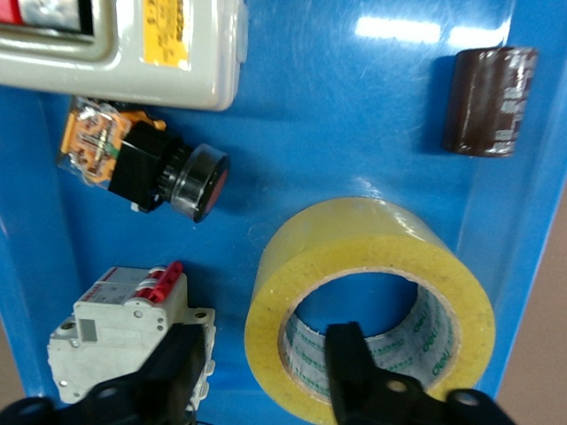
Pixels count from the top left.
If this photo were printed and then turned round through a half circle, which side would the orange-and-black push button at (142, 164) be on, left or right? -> right
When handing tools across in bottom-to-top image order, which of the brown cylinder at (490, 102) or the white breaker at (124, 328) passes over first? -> the white breaker
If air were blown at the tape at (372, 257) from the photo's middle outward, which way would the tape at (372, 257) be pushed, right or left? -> right
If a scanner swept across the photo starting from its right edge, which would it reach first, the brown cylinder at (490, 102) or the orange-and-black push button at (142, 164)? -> the brown cylinder
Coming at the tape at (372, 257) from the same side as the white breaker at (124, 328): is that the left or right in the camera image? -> left
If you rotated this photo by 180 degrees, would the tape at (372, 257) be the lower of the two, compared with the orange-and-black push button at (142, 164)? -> no
